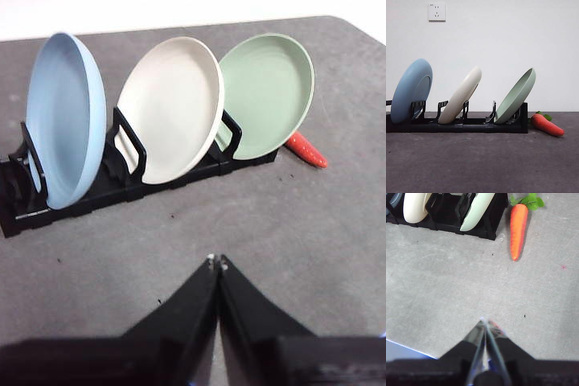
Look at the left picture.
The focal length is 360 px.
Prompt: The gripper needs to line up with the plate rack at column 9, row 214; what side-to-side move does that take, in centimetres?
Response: 23cm to the left

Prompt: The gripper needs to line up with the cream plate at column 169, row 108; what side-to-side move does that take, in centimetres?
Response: 7cm to the left

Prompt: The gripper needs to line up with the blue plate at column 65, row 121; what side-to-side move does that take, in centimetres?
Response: 19cm to the left

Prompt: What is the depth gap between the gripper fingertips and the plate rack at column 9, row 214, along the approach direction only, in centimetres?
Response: 26cm

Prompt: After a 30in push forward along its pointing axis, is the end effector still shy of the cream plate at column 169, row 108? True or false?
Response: False

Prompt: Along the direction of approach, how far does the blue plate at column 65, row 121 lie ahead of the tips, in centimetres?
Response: 35cm

